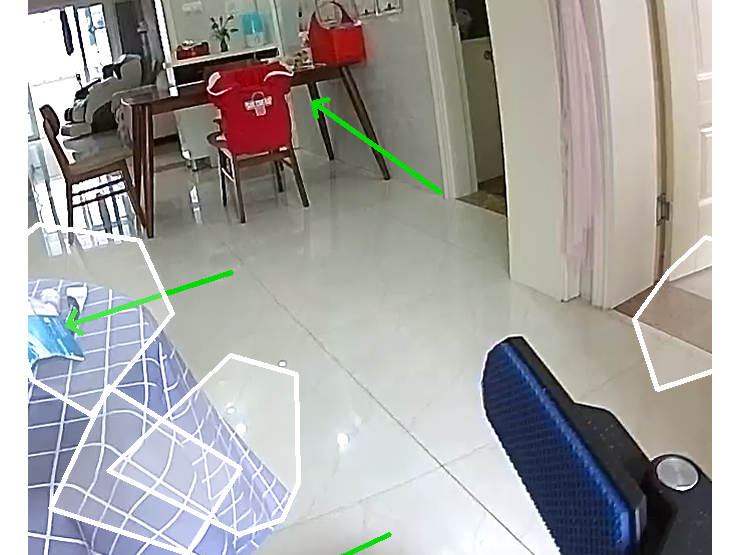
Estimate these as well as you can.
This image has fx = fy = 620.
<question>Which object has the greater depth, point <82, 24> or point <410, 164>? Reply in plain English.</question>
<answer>Farther: point <82, 24></answer>
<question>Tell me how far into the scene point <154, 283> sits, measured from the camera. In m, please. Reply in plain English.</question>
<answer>It's 2.54 metres away.</answer>
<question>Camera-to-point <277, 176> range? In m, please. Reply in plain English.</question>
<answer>3.73 metres or so.</answer>
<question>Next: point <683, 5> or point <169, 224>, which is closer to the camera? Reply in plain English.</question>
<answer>Point <683, 5>, it seems.</answer>
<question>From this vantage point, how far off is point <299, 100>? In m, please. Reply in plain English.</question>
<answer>The camera is 4.18 metres from point <299, 100>.</answer>
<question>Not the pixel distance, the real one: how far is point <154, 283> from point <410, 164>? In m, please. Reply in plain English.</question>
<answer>About 1.56 metres.</answer>
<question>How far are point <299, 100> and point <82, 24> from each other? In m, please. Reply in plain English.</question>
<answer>It's about 2.07 metres.</answer>
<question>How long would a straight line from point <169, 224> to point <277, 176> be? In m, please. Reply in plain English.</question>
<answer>Approximately 0.77 metres.</answer>
